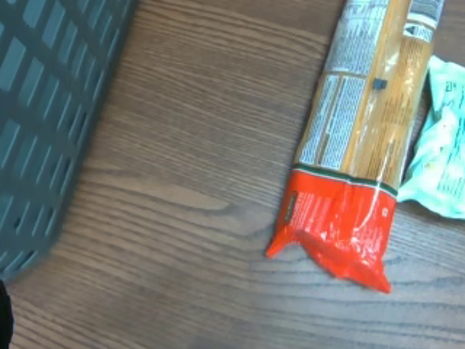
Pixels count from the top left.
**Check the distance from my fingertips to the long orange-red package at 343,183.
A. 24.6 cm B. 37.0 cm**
A

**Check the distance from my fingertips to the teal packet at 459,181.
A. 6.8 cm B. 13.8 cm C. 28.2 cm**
C

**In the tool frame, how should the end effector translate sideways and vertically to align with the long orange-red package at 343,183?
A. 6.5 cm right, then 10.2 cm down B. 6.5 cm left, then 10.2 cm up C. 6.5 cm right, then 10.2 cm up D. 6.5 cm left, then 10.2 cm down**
A

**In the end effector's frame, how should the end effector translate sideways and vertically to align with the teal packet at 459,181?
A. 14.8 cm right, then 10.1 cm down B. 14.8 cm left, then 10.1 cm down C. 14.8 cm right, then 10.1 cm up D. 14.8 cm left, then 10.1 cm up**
A

